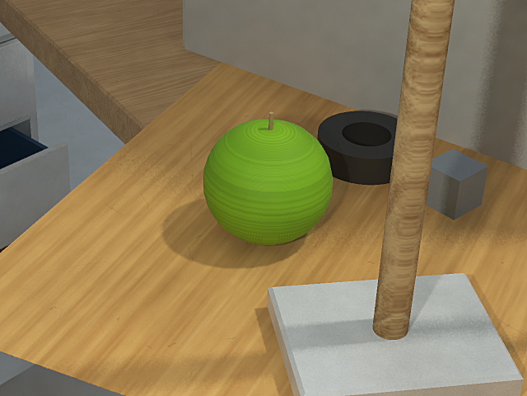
- Calculate the distance from the block seen at [455, 184] to point [345, 306]. (in centimeters) Leave out the unit.
= 13.1
- How far is it from point [465, 257] over to point [64, 313]? (in centimeters) Leave out the unit.
= 22.9
- Tell me the distance from the viewpoint to the block seen at [455, 184]. (in centimeters) Leave out the unit.
= 68.2
- What depth would a depth sensor at the camera report for point [465, 257]? (in centimeters) Leave out the unit.
= 66.0
- Which object, point [200, 126] or point [225, 201], has more distance to the camera?
= point [200, 126]
